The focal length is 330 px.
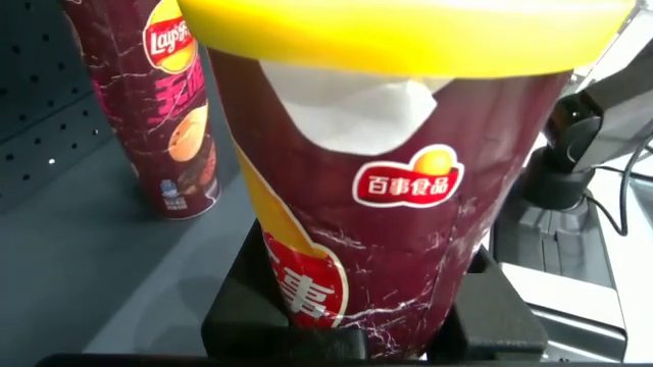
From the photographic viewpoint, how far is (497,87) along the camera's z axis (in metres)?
0.039

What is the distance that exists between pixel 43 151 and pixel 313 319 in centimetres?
35.0

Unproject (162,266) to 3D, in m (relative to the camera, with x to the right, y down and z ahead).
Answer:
(-0.132, 0.064, 0.268)

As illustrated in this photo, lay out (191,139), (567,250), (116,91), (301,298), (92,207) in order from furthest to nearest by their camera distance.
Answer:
1. (567,250)
2. (92,207)
3. (191,139)
4. (116,91)
5. (301,298)

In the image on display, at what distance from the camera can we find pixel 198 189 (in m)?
0.288

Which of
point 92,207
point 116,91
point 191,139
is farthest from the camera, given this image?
point 92,207

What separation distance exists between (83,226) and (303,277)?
0.300 meters

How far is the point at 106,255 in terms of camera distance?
0.879 feet

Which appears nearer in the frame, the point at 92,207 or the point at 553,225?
the point at 92,207

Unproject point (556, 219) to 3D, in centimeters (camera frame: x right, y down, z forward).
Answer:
(32.5, 4.6, 46.8)

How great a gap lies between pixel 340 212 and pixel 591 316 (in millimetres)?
461

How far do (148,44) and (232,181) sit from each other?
0.175 m

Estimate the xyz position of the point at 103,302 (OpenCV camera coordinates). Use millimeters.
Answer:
(-163, 85, 242)

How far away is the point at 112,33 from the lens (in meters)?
0.177

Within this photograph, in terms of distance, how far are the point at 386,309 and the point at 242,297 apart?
1.30 inches

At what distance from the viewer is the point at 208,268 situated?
273 mm

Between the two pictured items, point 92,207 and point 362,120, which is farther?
point 92,207

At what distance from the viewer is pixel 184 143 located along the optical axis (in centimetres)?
24.7

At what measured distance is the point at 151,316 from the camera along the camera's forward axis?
0.786ft

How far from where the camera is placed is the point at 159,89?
20.8 cm

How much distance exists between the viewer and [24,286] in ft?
0.796

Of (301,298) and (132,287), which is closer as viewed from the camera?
(301,298)

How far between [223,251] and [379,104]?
27.1cm
